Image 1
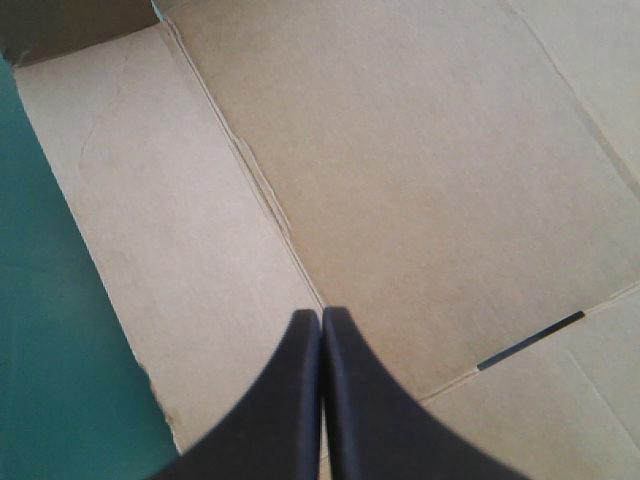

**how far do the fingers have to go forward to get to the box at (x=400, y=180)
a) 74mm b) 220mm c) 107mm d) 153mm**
b)

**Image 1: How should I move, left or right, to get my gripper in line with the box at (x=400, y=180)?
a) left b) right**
b)

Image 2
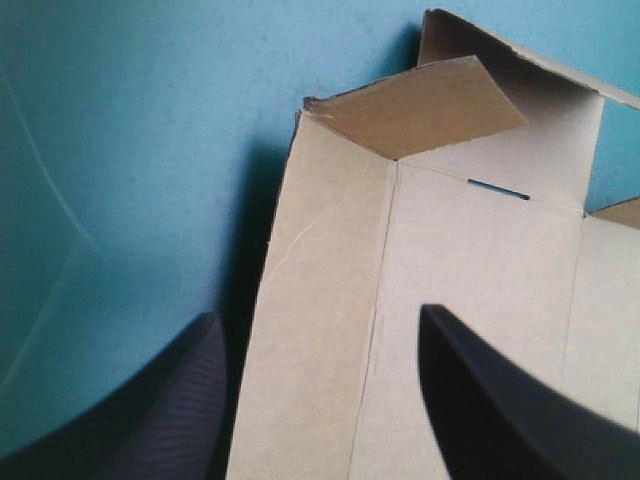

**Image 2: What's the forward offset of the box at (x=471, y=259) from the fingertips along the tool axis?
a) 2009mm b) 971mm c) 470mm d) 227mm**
d)

